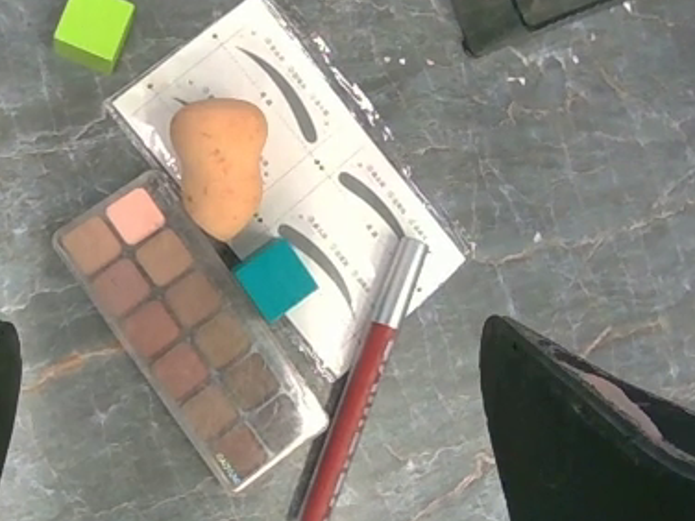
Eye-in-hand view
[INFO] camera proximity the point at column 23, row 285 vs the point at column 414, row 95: point at column 23, row 285
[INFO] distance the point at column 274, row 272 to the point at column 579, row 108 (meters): 0.178
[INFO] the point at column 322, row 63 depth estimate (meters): 0.353
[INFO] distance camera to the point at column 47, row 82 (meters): 0.313
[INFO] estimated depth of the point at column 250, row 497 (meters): 0.335
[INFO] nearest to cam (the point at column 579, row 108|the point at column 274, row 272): point at column 274, row 272
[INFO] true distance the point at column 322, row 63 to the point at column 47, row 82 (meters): 0.119
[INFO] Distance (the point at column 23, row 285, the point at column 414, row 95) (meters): 0.191
